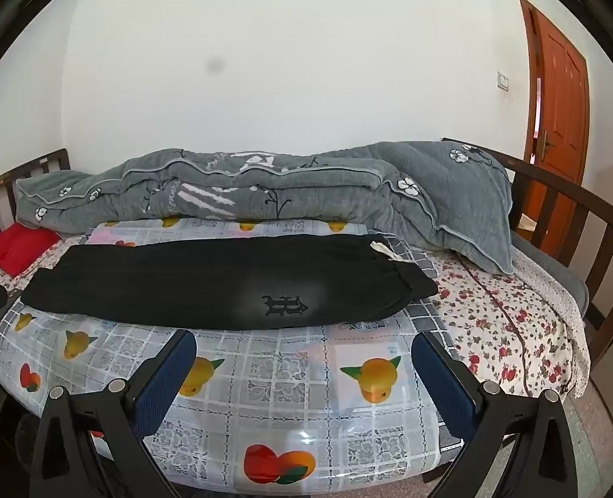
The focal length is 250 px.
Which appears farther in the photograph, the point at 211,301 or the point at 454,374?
the point at 211,301

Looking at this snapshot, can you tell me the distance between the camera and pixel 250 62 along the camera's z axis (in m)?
0.75

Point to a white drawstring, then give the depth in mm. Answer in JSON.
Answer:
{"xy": [381, 249], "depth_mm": 548}

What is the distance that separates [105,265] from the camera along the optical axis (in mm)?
481

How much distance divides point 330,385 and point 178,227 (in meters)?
0.59

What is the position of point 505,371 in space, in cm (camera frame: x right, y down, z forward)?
(33.3, 19.8, 28.4)

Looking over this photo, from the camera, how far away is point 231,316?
357 millimetres

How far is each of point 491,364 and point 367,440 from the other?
235mm

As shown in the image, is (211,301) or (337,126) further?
(337,126)

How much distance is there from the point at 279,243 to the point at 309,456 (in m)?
0.46

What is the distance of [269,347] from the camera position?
0.33 meters

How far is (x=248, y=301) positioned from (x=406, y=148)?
2.264ft

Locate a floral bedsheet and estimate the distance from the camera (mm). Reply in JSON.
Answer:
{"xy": [504, 329], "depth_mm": 342}

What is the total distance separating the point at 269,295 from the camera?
0.40 metres

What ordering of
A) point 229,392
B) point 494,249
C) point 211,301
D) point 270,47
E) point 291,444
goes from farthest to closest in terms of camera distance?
point 270,47 → point 494,249 → point 211,301 → point 229,392 → point 291,444

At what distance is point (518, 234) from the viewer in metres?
0.55

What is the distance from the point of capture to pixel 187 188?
64.5cm

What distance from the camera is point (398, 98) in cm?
83.6

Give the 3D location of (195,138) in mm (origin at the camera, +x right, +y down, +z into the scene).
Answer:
(-444, -449, 877)
